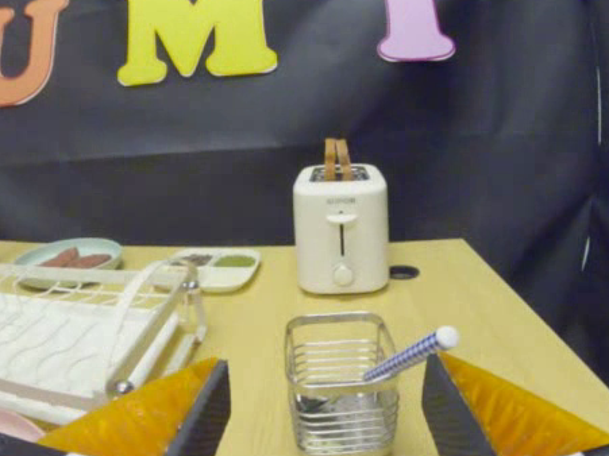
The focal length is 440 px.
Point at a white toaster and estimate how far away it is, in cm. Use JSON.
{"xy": [339, 207], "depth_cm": 53.3}
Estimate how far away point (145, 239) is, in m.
0.879
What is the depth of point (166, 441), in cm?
8.7
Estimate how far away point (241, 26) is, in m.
0.807
